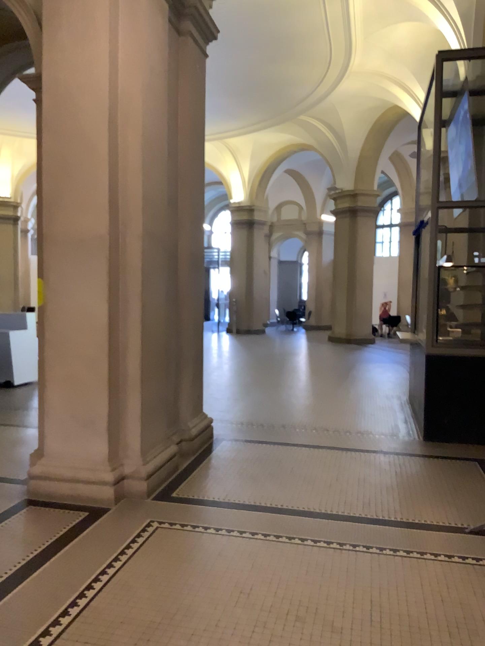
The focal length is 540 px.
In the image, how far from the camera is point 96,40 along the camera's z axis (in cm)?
397

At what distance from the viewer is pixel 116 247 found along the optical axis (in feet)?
13.4

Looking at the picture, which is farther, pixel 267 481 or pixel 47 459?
pixel 267 481

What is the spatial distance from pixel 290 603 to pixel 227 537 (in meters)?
0.79

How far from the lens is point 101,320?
3.99 metres

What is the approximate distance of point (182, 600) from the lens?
273 cm

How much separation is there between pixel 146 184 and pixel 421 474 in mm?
3316

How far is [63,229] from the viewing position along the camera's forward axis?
13.3ft

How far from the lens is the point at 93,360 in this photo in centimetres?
403

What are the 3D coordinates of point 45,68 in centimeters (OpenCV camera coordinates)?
(-146, -185, 405)

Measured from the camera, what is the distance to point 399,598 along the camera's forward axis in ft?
9.13

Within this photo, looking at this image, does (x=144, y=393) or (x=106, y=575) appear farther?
(x=144, y=393)

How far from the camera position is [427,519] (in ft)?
12.4

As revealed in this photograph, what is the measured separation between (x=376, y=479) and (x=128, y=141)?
11.0 ft

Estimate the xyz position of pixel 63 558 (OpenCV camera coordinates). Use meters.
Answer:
(-1.04, 1.41, 3.16)

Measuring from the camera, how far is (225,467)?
4.71 meters

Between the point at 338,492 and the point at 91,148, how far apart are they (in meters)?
3.20

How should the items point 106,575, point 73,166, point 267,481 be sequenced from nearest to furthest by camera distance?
point 106,575 → point 73,166 → point 267,481

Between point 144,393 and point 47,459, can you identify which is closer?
point 47,459

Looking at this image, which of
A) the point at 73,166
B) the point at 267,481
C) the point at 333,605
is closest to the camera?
the point at 333,605

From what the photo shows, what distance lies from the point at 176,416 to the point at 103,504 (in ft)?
3.84

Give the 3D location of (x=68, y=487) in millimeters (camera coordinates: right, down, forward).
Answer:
(-1286, 1271, 4027)

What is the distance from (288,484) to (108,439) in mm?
1462
